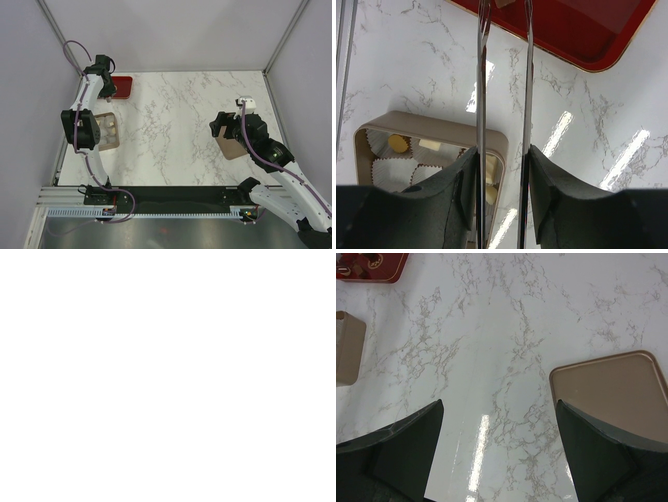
Is the lid @ (610,393) less than 0.1 meters from where the fingers end? Answer yes or no.
no

